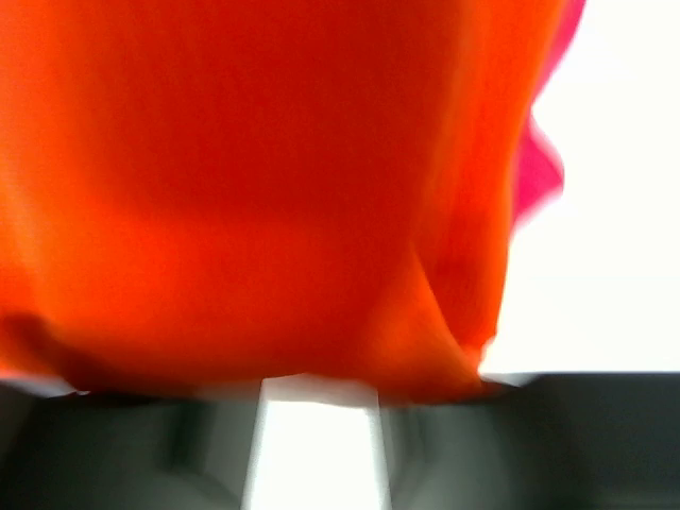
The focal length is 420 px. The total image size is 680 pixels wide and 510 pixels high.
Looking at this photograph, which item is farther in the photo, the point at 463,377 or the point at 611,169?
the point at 611,169

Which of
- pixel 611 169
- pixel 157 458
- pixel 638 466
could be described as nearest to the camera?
pixel 638 466

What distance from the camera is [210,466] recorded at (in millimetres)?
76

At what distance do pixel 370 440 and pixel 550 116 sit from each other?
17.7 cm

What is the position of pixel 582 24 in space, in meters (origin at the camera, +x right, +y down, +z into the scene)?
(0.085, -0.082, 0.142)

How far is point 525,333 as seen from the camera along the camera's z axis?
0.182m

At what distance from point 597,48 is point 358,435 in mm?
202

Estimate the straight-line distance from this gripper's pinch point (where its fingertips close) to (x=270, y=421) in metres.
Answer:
0.117

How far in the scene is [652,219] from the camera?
0.156 m

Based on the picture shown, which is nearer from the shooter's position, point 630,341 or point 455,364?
point 455,364

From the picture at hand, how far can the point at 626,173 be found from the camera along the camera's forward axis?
6.03 inches

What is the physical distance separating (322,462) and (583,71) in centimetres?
22.5

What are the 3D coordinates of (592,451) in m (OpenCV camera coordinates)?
(0.019, 0.014, 0.031)

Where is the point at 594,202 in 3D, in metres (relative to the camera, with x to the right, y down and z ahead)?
(0.100, -0.023, 0.159)

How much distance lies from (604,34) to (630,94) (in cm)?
2.3

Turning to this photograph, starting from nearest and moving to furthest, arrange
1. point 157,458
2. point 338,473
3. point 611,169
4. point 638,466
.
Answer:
1. point 638,466
2. point 157,458
3. point 611,169
4. point 338,473

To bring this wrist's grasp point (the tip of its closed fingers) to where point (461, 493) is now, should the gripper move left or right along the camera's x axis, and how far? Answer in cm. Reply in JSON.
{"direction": "right", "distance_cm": 2.2}

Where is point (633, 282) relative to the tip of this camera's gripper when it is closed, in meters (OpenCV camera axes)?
(0.125, -0.009, 0.015)

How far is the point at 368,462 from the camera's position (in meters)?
0.228

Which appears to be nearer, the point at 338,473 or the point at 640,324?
the point at 640,324

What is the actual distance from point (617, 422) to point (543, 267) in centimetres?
15.4

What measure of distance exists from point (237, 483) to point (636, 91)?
0.178 meters

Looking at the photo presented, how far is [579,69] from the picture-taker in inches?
5.77

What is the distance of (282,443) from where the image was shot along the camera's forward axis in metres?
0.238

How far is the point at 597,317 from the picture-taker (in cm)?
17.3

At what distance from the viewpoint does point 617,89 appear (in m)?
0.146

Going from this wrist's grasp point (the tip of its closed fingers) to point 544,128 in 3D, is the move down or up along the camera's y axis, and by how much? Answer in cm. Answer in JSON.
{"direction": "up", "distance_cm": 6.7}
